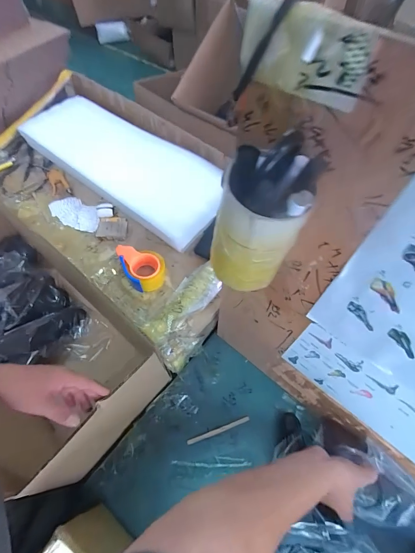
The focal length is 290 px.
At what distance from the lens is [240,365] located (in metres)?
0.768

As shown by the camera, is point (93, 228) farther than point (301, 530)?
Yes

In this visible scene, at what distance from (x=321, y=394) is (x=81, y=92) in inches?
50.44

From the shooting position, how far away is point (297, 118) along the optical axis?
244 millimetres

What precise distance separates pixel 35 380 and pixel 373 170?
502 millimetres

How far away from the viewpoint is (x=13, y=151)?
1036mm

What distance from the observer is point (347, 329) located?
392 millimetres

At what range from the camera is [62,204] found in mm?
926

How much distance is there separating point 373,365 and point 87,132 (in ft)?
3.789

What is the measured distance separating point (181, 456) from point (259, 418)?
201mm

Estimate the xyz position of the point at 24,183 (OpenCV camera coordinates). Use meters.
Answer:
(-0.634, -0.323, 0.983)

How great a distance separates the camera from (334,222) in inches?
11.17

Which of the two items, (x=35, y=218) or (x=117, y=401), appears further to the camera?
(x=35, y=218)

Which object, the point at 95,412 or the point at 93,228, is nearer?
the point at 95,412

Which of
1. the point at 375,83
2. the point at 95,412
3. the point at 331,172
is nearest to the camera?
the point at 375,83

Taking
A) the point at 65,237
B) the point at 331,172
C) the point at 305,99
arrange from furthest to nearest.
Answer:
the point at 65,237, the point at 331,172, the point at 305,99

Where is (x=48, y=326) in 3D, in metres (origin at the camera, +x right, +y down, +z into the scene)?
(-0.486, 0.153, 0.872)

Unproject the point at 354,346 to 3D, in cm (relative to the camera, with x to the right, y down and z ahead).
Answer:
(20.2, 9.6, 40.5)

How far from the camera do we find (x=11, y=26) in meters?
1.111

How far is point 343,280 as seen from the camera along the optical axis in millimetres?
333

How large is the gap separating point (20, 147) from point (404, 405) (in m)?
1.329

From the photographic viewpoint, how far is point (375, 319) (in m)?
0.338

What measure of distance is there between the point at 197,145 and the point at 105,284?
52.1cm
